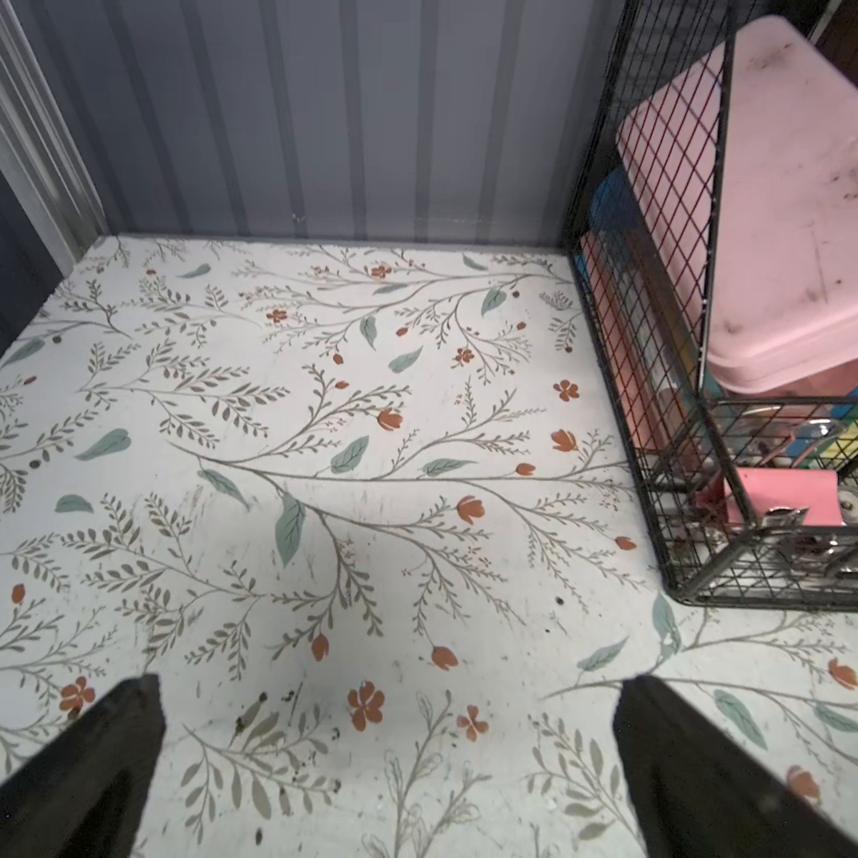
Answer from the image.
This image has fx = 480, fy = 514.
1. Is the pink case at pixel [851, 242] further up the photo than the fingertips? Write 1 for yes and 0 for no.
1
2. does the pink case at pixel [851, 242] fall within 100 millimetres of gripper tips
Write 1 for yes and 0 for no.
0
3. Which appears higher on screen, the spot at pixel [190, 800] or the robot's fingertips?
the robot's fingertips
